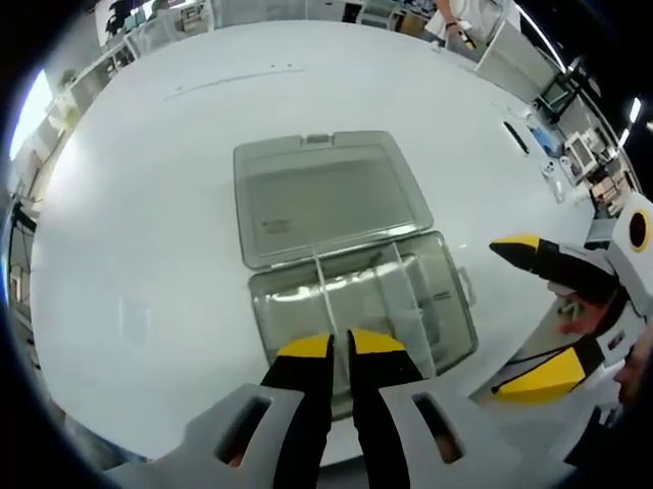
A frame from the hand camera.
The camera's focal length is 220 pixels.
What distance is point [209, 274] from the camera at?
1) 6.9 inches 2) 1.7 inches 3) 13.6 inches 4) 3.5 inches
-> 1)
Distance of point [352, 113] from camera < 20 inches?
1) No 2) Yes
-> 2)
Quick sanity check: point [299, 187] more than 4 inches out from the camera?
1) Yes 2) No
-> 1)
What distance separates point [499, 271] from the camera?
1) 9.0 inches 2) 13.7 inches
-> 1)
How far away does point [437, 70] sit from the point where this was shot?
1) 28.0 inches 2) 18.7 inches 3) 12.4 inches 4) 8.3 inches
-> 2)
Could you estimate how far point [445, 98] is from the camera?
1) 25.7 inches 2) 15.1 inches
-> 2)
Give me the depth of point [266, 86].
1) 11.4 inches 2) 5.7 inches 3) 22.9 inches
-> 1)
Estimate how far point [445, 98] lies from point [209, 274] in the physical scene.
1) 45.5 inches 2) 22.0 inches 3) 10.6 inches
-> 2)
